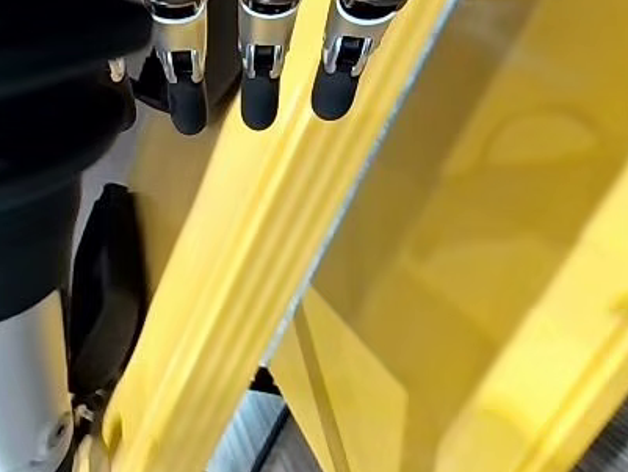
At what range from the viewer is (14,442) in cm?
11.3

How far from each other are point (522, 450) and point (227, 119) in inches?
13.16

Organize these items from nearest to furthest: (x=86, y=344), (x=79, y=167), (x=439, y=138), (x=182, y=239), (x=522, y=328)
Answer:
(x=79, y=167) < (x=182, y=239) < (x=86, y=344) < (x=522, y=328) < (x=439, y=138)

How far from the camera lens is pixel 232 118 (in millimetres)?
244

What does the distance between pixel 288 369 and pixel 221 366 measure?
1.686 feet

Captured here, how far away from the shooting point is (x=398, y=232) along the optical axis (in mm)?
559

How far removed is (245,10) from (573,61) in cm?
35.9

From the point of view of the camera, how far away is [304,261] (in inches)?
8.78

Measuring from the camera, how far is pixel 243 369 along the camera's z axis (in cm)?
23.7

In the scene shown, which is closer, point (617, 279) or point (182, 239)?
point (182, 239)

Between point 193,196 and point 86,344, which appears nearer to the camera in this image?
point 193,196

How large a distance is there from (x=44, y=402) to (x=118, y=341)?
8.90 inches

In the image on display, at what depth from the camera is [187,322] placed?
23.1 cm

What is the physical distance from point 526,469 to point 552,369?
0.092m

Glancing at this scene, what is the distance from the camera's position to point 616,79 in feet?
1.240

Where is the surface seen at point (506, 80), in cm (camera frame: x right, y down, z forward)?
(16.5, -13.6, 45.9)

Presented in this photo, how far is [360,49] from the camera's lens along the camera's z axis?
0.419 feet

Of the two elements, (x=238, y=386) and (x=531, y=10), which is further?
(x=531, y=10)

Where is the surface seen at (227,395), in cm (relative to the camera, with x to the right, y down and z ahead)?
(-4.2, 7.7, 24.0)

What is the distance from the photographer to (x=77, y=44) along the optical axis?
0.049 m

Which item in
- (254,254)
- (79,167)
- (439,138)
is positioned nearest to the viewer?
(79,167)

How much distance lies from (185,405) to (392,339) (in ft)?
1.132

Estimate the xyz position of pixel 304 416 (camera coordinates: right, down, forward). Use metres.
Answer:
(-0.015, 0.238, 0.679)
